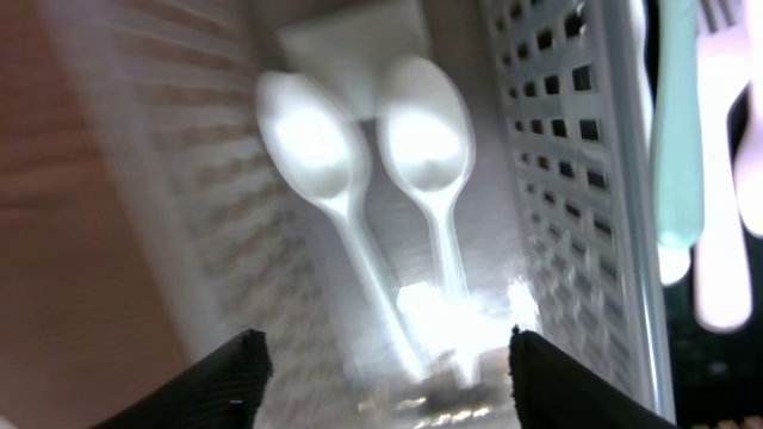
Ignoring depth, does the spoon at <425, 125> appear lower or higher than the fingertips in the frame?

higher

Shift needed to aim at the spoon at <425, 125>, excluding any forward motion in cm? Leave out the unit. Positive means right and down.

[+1.9, -3.2]

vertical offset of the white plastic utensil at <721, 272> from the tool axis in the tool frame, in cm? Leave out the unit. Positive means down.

+3.3

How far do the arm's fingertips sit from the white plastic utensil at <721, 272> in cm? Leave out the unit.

18.5

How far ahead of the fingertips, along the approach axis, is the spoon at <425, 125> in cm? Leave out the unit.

10.2

